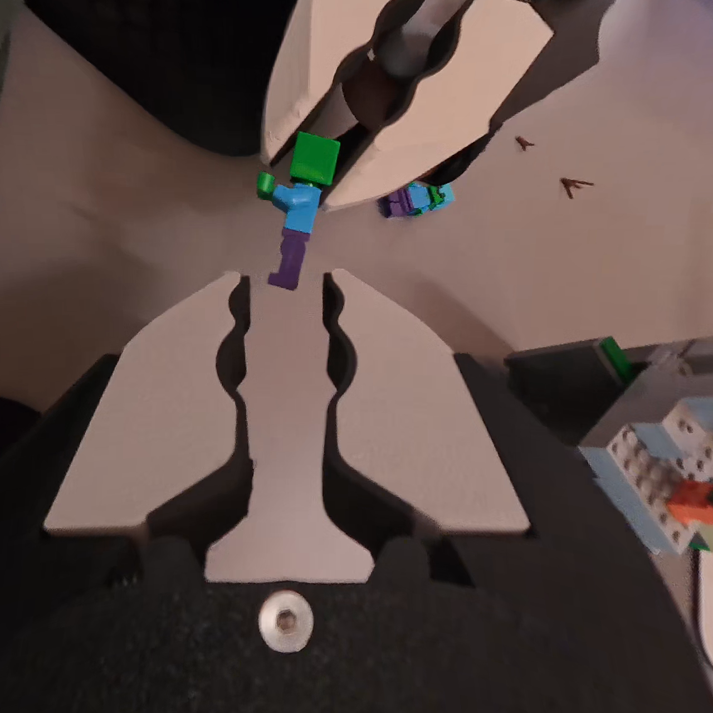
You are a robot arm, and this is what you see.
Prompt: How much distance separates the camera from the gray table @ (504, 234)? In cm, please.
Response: 32.2 centimeters, roughly.

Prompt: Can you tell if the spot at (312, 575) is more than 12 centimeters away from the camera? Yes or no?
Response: Yes

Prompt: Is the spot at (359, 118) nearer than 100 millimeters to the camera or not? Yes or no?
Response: No

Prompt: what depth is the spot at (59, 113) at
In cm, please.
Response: Approximately 19.8 centimeters.

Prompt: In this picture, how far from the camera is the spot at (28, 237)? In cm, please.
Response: Maybe 18.8 centimeters.

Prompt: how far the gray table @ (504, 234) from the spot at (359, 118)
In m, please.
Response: My estimate is 0.164 meters.

